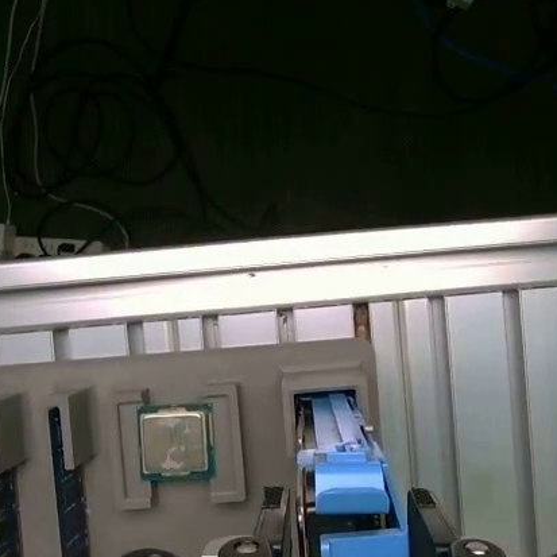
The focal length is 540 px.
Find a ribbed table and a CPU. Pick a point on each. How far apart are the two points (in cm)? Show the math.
Ribbed table: pixel (530, 379), depth ≈ 28.4 cm
CPU: pixel (177, 441), depth ≈ 26.4 cm
Offset in the image plane ≈ 18.6 cm
Depth offset = 28.4 - 26.4 = 2.0 cm
Straight-line distance = √(offset in the image plane² + depth offset²) = √(18.6² + 2.0²) = 18.7 cm
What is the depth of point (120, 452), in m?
0.268
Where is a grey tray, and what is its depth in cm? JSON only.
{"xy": [247, 366], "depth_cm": 27.7}
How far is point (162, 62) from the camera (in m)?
1.114
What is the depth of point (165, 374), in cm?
27.5
